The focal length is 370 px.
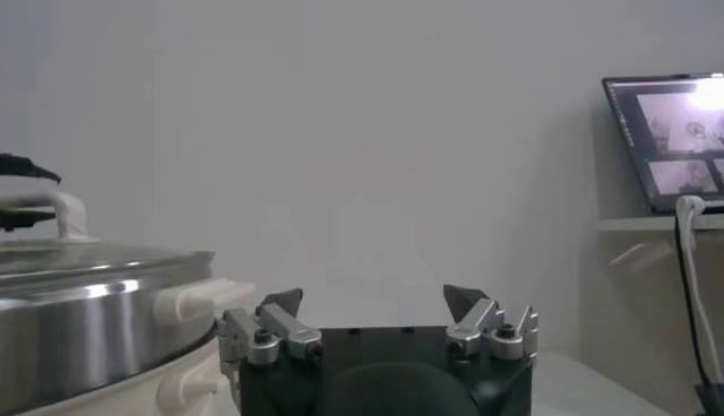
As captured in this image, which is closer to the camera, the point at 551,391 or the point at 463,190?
the point at 551,391

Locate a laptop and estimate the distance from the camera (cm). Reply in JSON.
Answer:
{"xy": [666, 136], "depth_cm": 60.9}

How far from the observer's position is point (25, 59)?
0.625 m

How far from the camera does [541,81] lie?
0.667m

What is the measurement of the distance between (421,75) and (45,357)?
62.1cm

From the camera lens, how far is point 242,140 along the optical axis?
638mm

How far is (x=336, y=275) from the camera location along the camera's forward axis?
0.636m

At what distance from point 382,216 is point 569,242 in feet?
1.096

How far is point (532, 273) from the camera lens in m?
0.649

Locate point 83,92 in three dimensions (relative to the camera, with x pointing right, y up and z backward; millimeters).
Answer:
(-479, 209, -628)

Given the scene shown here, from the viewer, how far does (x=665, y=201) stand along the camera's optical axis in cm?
56.5

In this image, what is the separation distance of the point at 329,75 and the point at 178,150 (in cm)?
29.1

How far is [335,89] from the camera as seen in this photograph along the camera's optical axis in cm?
64.8

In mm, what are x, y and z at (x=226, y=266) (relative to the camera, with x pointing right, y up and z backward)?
(-233, -87, -631)

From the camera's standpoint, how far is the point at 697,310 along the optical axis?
0.438 meters

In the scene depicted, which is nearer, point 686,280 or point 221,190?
point 686,280

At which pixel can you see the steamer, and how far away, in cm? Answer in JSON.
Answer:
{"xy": [78, 327], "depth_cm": 22.1}

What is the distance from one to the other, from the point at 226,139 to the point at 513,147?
500 mm

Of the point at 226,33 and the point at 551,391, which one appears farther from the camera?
the point at 226,33
